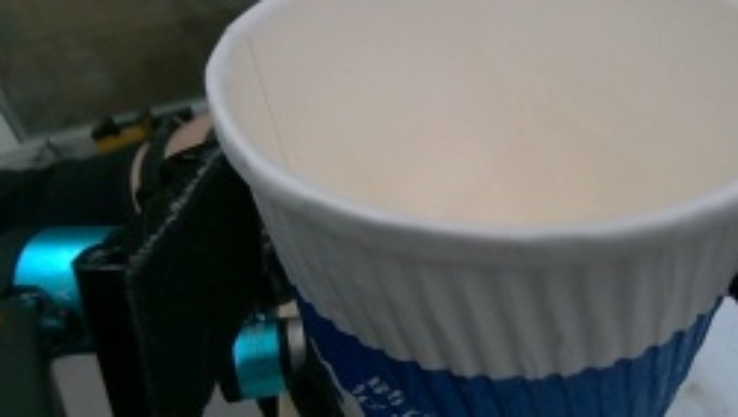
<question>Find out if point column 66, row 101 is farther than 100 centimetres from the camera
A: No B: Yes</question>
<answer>B: Yes</answer>
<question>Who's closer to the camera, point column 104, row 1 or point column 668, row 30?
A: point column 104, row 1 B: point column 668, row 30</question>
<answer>B: point column 668, row 30</answer>
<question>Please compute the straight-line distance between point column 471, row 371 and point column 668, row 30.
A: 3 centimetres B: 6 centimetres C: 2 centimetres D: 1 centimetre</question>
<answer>B: 6 centimetres</answer>
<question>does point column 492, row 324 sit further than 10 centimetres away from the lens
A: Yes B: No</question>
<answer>B: No</answer>
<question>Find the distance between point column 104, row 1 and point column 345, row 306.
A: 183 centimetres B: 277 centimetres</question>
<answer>B: 277 centimetres</answer>
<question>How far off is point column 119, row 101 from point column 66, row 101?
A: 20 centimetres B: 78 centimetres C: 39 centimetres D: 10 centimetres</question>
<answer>A: 20 centimetres</answer>
